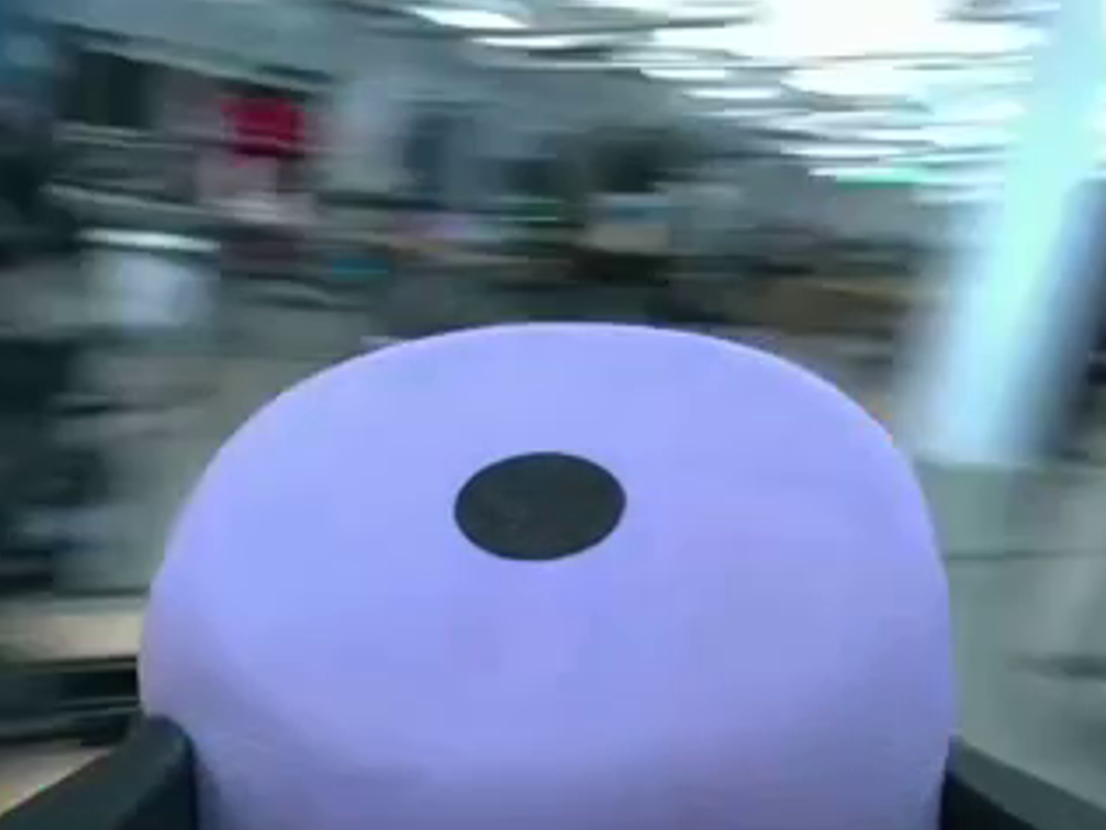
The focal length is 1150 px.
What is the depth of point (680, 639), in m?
0.091
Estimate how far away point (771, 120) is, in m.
4.731
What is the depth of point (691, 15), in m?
4.677
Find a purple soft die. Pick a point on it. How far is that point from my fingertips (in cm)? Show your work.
Where the fingertips would meet: pixel (557, 773), depth ~ 10.9 cm
Purple soft die: pixel (551, 642), depth ~ 9.2 cm
Ahead = object depth - fingertip depth = 9.2 - 10.9 = -1.7 cm
Right of the fingertips ~ -0.2 cm
Down from the fingertips ~ -1.3 cm
Straight-line distance = sqrt(ahead**2 + right**2 + down**2) = sqrt((-1.7)**2 + (-0.2)**2 + (-1.3)**2) = 2.1 cm
